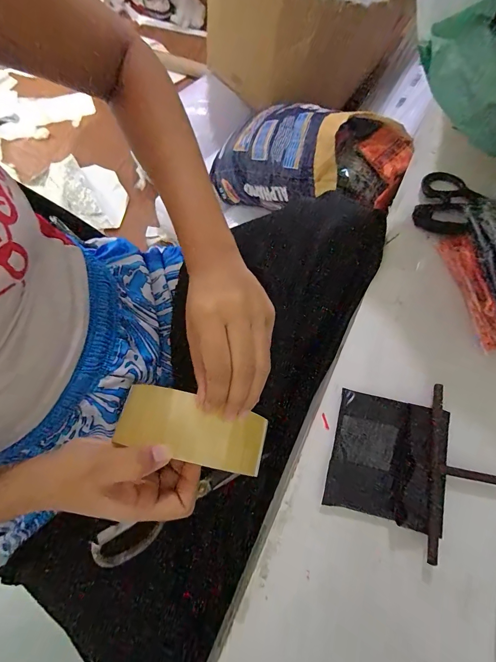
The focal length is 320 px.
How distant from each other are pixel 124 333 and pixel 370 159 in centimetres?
73.0

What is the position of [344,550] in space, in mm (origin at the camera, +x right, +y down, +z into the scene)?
(101, 229, 340)

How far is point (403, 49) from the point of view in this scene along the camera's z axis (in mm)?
938

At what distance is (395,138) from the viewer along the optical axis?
30.93 inches

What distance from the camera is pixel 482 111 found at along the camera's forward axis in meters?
0.33

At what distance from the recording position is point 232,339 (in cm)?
21.7

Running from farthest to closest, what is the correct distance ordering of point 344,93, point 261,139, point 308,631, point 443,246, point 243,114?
point 243,114, point 344,93, point 261,139, point 443,246, point 308,631

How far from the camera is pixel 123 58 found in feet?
0.85

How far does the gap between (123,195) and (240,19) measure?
76.5 cm

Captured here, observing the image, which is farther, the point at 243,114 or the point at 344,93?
the point at 243,114

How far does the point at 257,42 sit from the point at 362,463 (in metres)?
1.25

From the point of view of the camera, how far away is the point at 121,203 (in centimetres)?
142.5

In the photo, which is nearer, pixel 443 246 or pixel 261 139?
pixel 443 246

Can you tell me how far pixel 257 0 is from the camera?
0.90m

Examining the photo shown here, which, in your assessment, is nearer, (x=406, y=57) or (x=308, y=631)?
(x=308, y=631)

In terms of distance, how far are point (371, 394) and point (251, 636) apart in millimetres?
273

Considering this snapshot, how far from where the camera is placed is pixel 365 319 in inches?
15.72

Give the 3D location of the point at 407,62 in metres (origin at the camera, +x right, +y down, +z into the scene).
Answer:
(0.471, -0.790, 0.955)

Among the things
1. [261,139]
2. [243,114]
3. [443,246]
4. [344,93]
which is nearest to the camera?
[443,246]

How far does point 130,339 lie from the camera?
380mm

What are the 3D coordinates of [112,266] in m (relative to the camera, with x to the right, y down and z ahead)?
(-0.168, -0.080, 0.402)

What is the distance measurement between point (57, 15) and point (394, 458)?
0.47m

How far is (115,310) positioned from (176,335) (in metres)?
0.08
